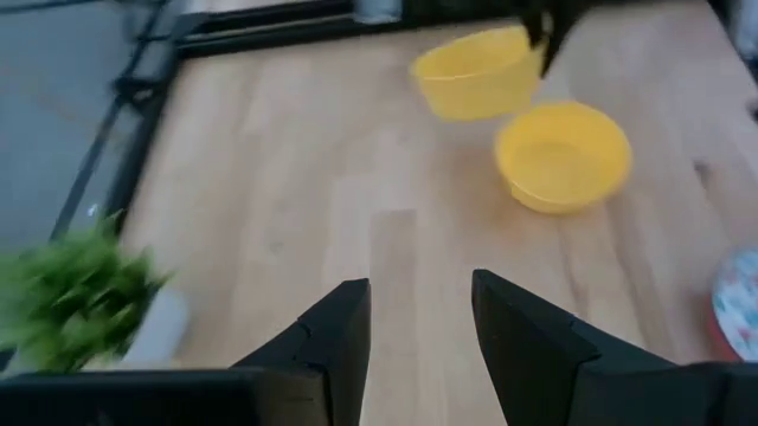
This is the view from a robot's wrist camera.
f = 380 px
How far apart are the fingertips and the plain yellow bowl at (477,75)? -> 238 mm.
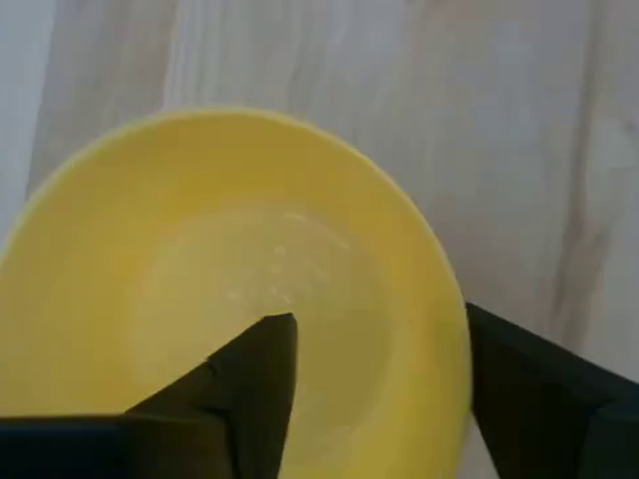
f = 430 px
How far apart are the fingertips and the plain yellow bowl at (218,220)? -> 54 mm.
